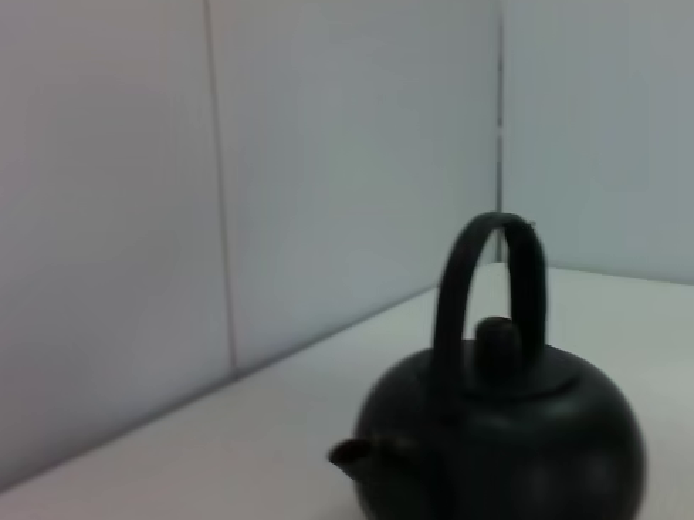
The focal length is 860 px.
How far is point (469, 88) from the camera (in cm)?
86.8
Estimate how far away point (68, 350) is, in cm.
51.3
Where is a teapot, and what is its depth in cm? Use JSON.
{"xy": [494, 452], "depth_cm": 35.2}
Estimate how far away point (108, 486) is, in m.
0.478
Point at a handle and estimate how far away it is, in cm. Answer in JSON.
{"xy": [525, 252], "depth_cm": 42.0}
